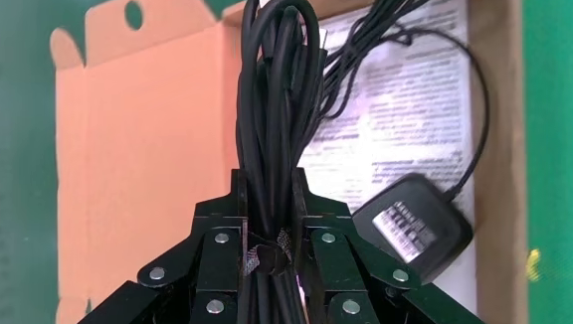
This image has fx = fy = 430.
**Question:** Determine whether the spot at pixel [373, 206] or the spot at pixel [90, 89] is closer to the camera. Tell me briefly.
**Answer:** The closer one is the spot at pixel [373, 206].

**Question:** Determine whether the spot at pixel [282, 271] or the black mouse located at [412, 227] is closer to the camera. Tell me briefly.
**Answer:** The closer one is the spot at pixel [282, 271].

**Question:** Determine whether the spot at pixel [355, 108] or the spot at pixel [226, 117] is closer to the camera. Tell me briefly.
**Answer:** The closer one is the spot at pixel [355, 108].

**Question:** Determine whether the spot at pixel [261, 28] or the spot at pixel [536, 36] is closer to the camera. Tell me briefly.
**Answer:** The closer one is the spot at pixel [261, 28].

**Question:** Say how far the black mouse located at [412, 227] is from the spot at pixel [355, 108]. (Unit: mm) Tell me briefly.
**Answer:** Somewhere around 80 millimeters.

